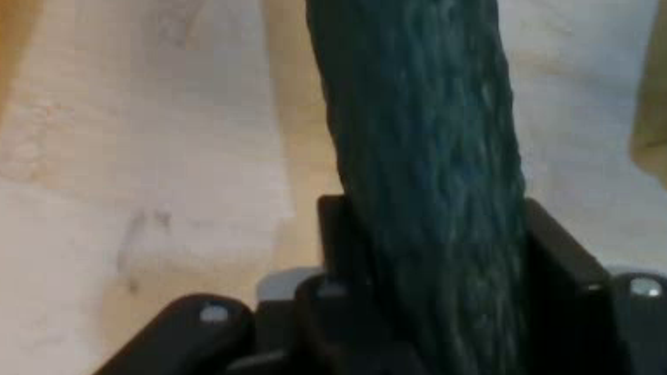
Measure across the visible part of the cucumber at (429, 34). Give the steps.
Physical span ≈ 2.9 cm
Edge pixels: (314, 55), (497, 22)
Span in pixels = √((497 − 314)² + (55 − 22)²) = 186 px
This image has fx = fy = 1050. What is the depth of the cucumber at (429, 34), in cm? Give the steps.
Depth = focal length × physical span ÷ span in pixels = 1050 × 2.9 ÷ 186 = 16.4 cm
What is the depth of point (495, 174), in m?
0.15
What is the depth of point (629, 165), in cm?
25.9
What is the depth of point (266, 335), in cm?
14.0
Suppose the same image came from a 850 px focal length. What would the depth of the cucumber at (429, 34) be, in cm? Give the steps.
Depth = focal length × physical span ÷ span in pixels = 850 × 2.9 ÷ 186 = 13.3 cm
